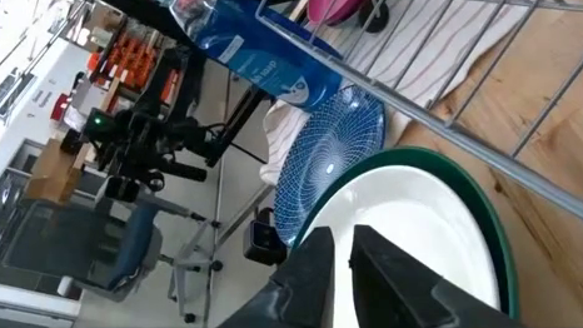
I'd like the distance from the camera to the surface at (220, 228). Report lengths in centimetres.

331.9

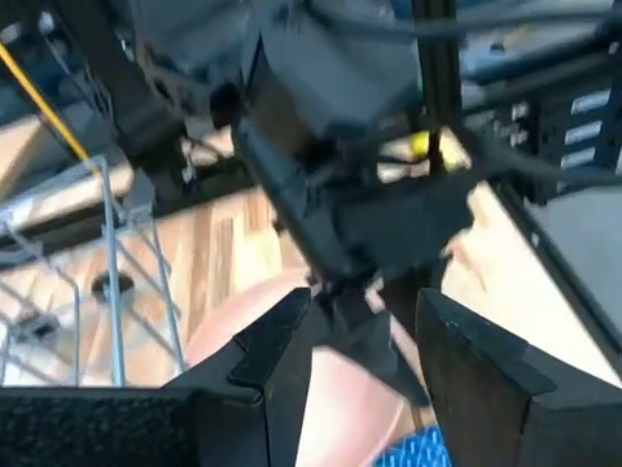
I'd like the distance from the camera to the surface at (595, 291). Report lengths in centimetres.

103.4

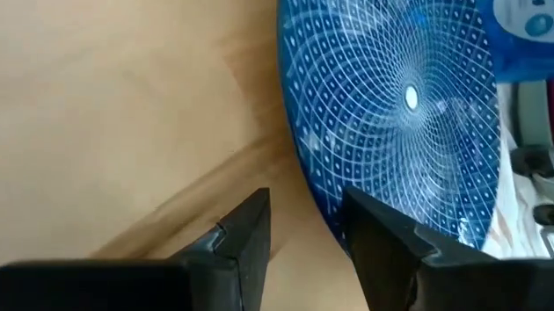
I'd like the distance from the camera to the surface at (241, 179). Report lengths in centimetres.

10.7

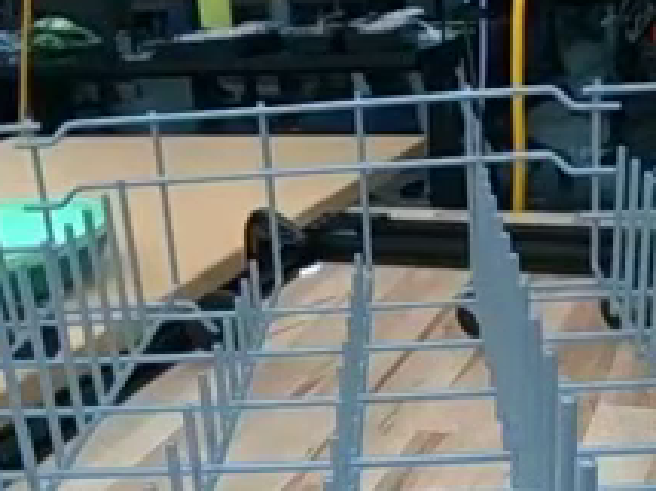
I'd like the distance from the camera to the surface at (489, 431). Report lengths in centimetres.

52.7

